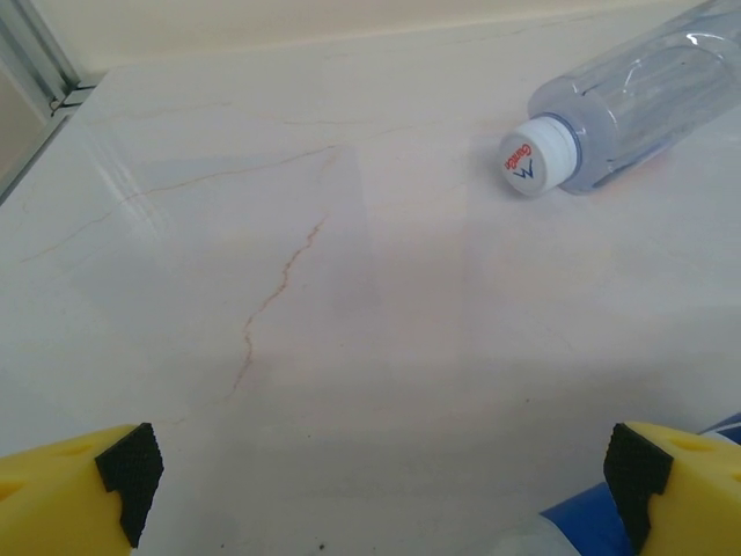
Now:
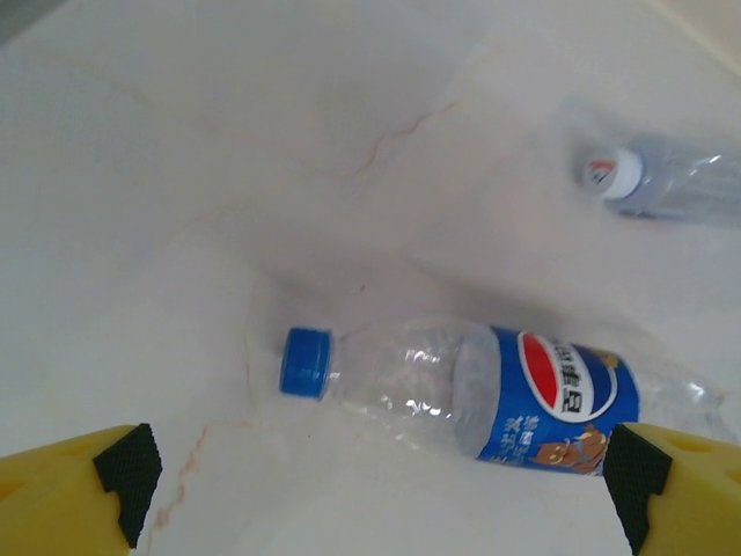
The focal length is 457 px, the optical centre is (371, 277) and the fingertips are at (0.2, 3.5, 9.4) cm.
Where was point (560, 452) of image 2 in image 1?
out of view
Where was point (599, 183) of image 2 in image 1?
[533, 176]
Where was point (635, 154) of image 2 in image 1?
[542, 118]
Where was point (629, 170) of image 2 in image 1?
[551, 139]
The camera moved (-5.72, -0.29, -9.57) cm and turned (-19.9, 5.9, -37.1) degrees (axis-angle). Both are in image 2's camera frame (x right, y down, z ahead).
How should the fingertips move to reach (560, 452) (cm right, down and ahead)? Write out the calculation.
Same point in image 1: out of view, so can't triangulate
Depth by eye ≈ 20.4 cm
Right of the camera ≈ 8.6 cm
Down from the camera ≈ 7.9 cm
Offset = (right, down, depth) - fingertips = (8.6, 7.9, 20.4) - (0.2, 3.5, 9.4) = (8.4, 4.4, 11.0) cm
Between the fingers? no
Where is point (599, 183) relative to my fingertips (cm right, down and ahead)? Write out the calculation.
Same point in image 1: (533, 176)
Lens distortion: small
Without the rotation = (533, 176) rotated by (19.9, -5.9, 37.1) degrees = (579, 128)
Disparity in y = 128 - 183 = -55 px
Pixels from centre = 128 - 277 = -149 px
Depth = (focal length × move down - pixels from centre × move ahead) / disparity = (457 × (-0.29) - (-149) × (-9.57)) / (-55) = (-132.53 - 1425.93) / (-55) = -1558.46 / (-55) = 28.3 cm
Right of the camera = (x - centre x) × depth / focal length = (599 - 371) × 28.3 / 457 = 14.1 cm
Down from the camera = (y - centre y) × depth / focal length = (183 - 277) × 28.3 / 457 = -5.8 cm
Offset = (right, down, depth) - fingertips = (14.1, -5.8, 28.3) - (0.2, 3.5, 9.4) = (13.9, -9.3, 18.9) cm
Between the fingers? no
